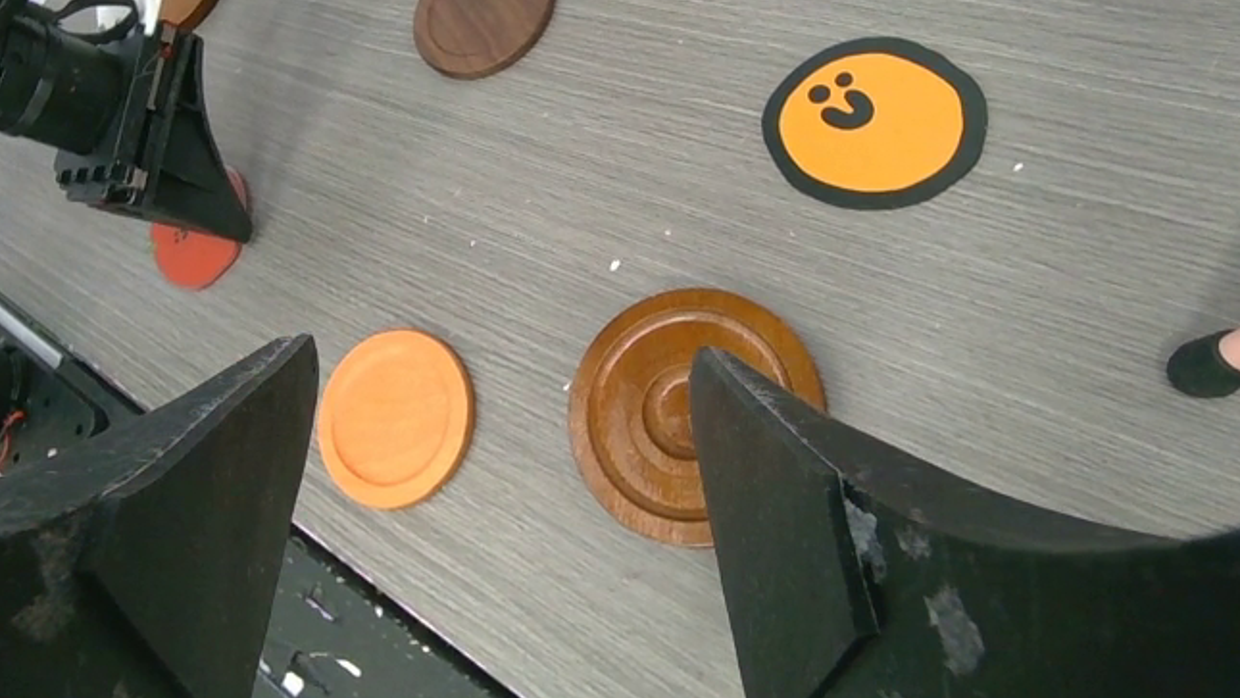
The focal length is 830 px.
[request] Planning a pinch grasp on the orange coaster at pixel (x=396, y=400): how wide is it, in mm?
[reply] That'd be about 90 millimetres.
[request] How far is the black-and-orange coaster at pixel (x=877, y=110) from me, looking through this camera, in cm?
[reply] Close to 36.4 centimetres.
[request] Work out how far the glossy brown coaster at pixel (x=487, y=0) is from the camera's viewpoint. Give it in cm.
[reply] 47.6 centimetres, roughly.
